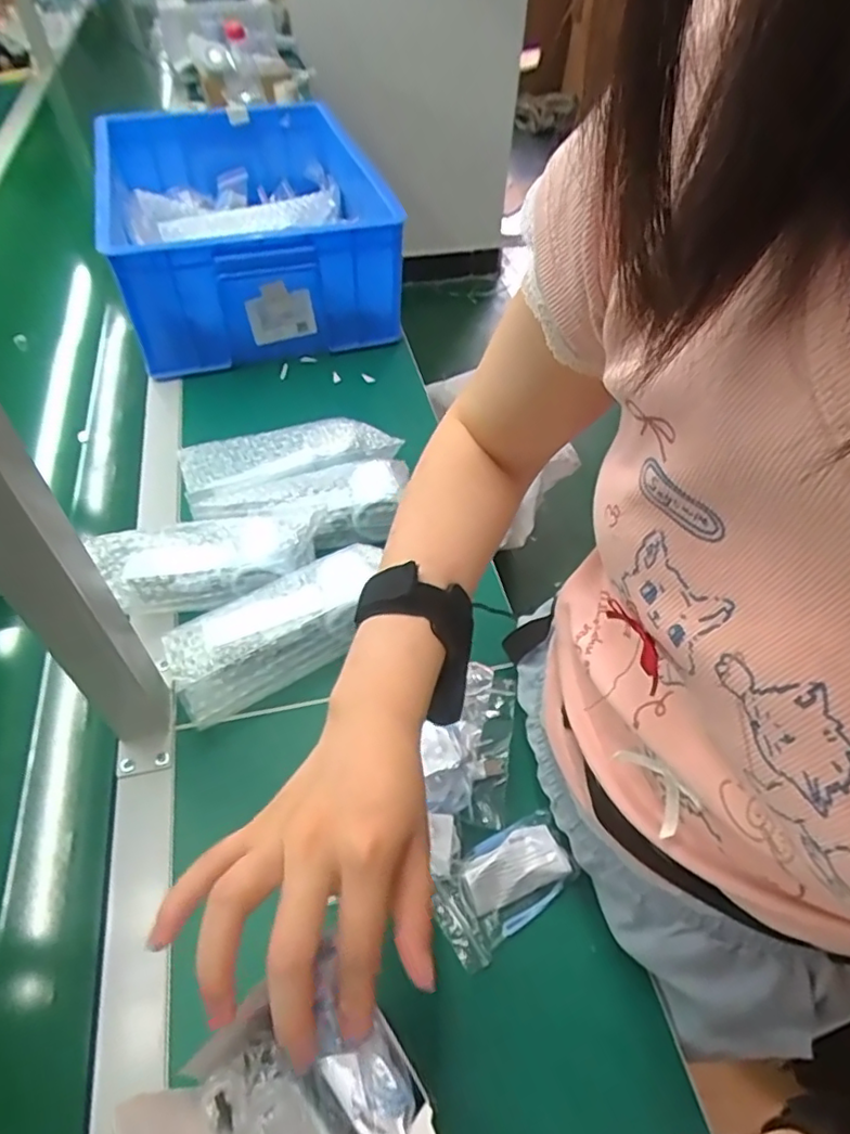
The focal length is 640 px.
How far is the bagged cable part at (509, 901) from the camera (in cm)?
43.4
